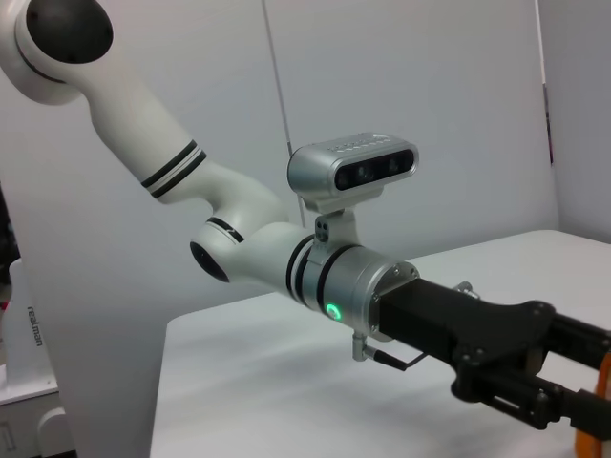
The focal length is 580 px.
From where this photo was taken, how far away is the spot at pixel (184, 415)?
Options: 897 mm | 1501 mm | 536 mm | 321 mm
536 mm

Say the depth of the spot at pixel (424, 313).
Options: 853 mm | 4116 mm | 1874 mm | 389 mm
389 mm

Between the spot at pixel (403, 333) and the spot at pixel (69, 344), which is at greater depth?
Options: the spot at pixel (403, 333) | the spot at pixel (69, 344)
the spot at pixel (69, 344)

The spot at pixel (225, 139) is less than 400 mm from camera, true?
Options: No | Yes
No

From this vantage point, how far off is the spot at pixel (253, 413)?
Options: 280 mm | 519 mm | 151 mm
519 mm

